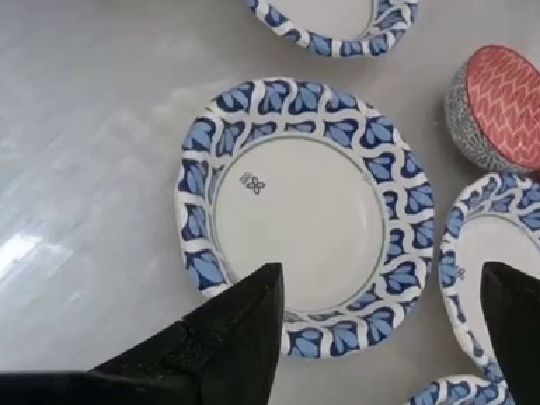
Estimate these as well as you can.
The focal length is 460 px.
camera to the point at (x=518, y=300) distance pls approx. 3.2 inches
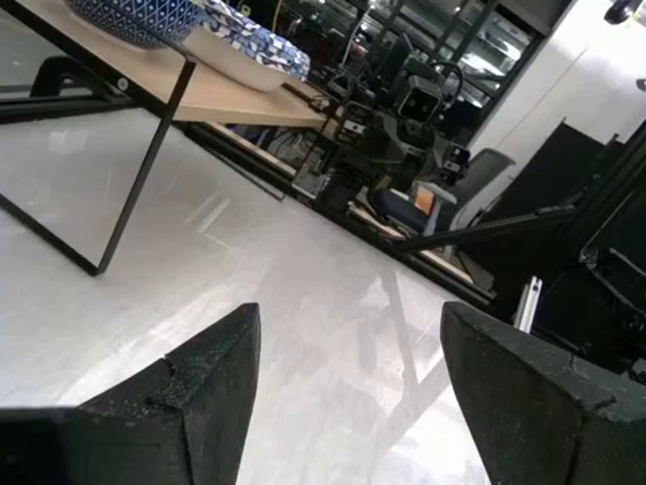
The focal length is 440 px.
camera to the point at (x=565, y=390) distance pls approx. 2.5 inches
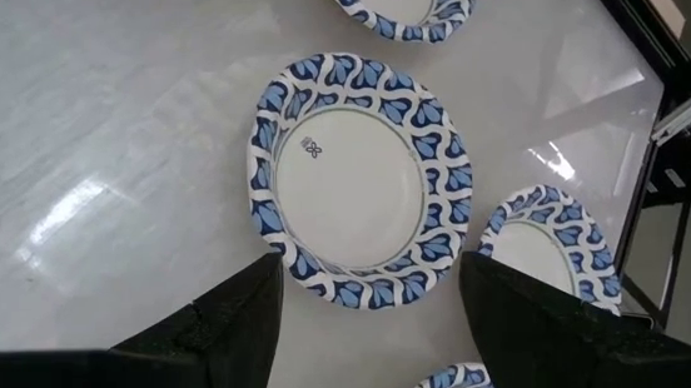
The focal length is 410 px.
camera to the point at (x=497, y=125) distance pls approx. 16.9 inches
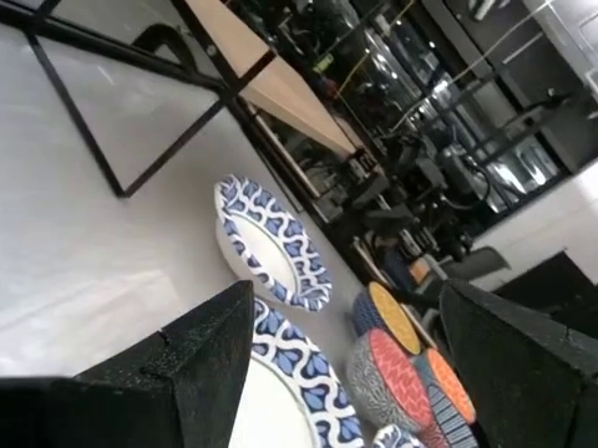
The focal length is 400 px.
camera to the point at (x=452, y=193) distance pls approx. 24.7 inches
